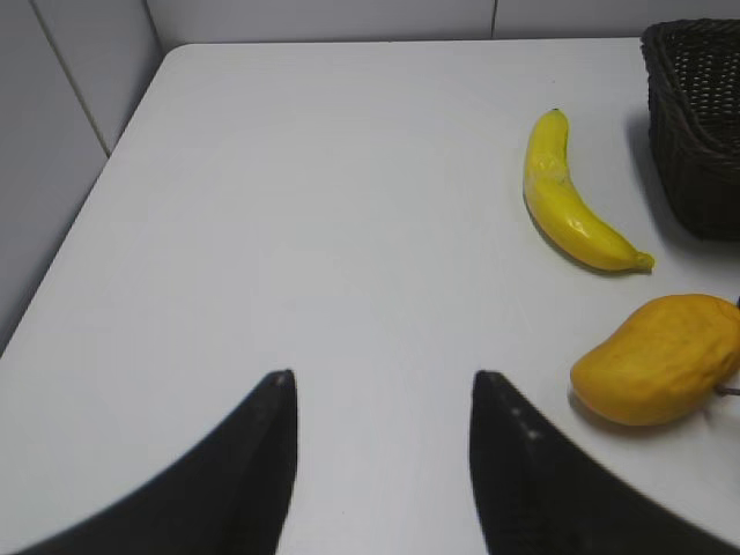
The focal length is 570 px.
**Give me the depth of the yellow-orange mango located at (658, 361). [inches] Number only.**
13.8

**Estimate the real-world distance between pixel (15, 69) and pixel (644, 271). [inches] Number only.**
20.5

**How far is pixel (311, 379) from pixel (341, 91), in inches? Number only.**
14.1

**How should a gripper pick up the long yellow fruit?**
Grip it gently around the middle so that it doesn't get squashed.

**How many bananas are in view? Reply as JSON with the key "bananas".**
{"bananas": 1}

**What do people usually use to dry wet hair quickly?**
A hair dryer

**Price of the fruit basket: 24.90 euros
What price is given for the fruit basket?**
24.90 euros

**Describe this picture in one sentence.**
A banana, a yellow-orange fruit that looks like a mango and part of a dark basket are on a white surface, with two dark gripper fingers at the bottom.

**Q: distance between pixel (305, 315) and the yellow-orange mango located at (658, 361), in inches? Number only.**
9.5

